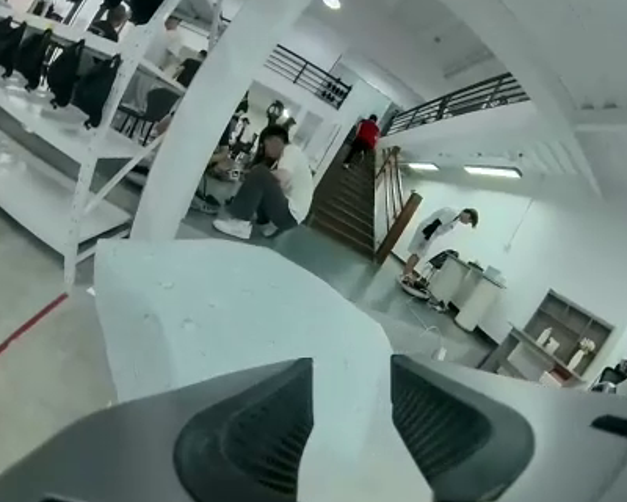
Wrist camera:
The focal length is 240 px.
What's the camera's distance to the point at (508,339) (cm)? 207.0
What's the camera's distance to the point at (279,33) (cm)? 109.1
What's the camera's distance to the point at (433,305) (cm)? 281.3
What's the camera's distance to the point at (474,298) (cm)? 254.4
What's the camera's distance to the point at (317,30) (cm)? 572.0
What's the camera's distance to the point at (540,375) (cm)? 164.0
